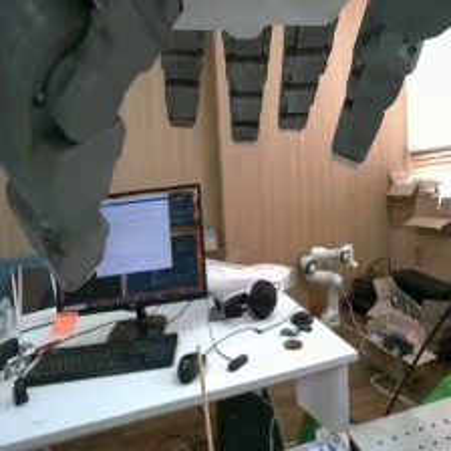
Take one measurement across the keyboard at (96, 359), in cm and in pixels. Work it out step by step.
True size ≈ 42.6 cm
Endpoints: (31, 369), (173, 349)
Size in pixels = √((173 - 31)² + (369 - 349)²) = 143 px
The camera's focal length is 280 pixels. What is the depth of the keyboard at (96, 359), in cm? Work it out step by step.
Distance from the camera = focal length · true size / size in pixels = 280 · 42.6 / 143 = 83.4 cm
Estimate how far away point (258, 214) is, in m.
2.71
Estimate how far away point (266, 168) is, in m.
2.73
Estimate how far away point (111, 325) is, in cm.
108.9
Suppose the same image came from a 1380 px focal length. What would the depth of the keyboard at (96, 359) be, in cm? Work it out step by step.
Distance from the camera = focal length · true size / size in pixels = 1380 · 42.6 / 143 = 411.1 cm
